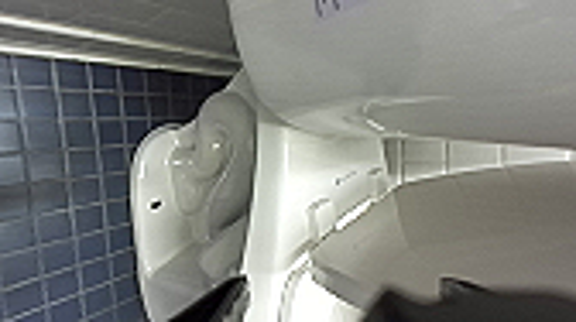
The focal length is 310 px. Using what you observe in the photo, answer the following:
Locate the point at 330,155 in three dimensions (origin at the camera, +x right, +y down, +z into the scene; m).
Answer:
(0.059, -0.017, 0.383)

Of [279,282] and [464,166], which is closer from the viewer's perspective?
[279,282]

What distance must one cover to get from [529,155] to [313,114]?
1.415 ft

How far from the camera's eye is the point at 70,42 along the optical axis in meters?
0.50

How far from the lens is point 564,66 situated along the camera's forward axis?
14.6 centimetres

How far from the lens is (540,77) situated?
0.15m

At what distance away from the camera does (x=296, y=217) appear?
1.122 feet

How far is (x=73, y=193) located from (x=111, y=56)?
0.865 ft

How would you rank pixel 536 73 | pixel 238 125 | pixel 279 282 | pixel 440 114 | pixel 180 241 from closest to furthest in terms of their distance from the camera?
pixel 536 73
pixel 440 114
pixel 279 282
pixel 238 125
pixel 180 241

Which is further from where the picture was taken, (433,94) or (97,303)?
(97,303)

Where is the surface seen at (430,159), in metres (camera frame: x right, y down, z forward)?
(0.279, -0.019, 0.584)

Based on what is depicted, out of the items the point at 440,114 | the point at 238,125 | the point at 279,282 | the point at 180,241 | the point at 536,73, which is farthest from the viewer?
the point at 180,241

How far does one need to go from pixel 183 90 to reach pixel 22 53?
28.8cm

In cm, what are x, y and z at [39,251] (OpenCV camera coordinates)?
(-40.1, 13.5, 49.9)

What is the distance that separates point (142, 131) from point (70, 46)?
7.46 inches

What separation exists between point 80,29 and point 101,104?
5.84 inches

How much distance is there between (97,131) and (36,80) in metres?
0.12

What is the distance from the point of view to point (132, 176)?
61.4cm

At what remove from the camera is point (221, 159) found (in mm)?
554

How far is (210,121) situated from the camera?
0.54 metres

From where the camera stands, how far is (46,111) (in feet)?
1.69

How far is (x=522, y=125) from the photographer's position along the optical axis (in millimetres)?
182

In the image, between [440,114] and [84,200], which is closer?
[440,114]
